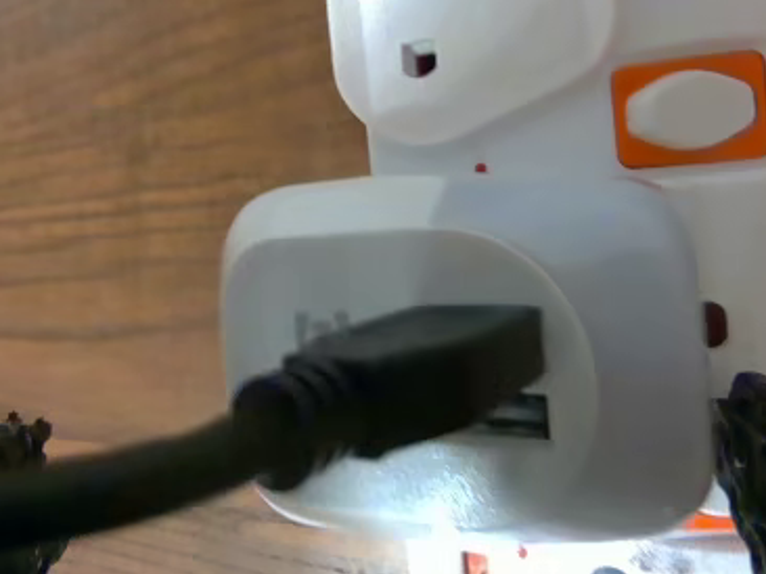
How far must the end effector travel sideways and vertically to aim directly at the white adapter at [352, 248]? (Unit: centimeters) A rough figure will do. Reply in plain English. 0 centimeters right and 3 centimeters up in the gripper's frame.
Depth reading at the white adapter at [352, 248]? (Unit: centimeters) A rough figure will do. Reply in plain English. 9 centimeters, roughly.
